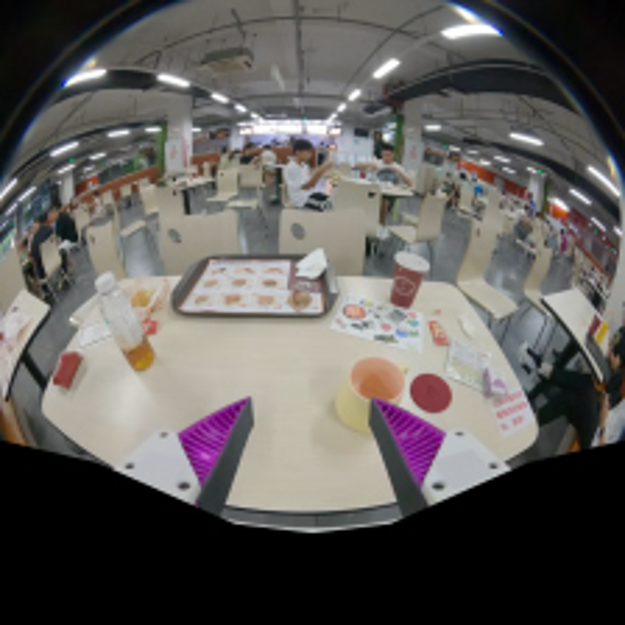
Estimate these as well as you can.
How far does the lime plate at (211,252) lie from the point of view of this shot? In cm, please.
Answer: not in the image
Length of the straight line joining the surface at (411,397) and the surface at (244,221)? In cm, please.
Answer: 354.5 cm
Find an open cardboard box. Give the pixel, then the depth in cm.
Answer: not in this picture
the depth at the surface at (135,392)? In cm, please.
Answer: 35.6 cm
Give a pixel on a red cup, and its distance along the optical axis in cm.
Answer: (408,285), 55.8 cm
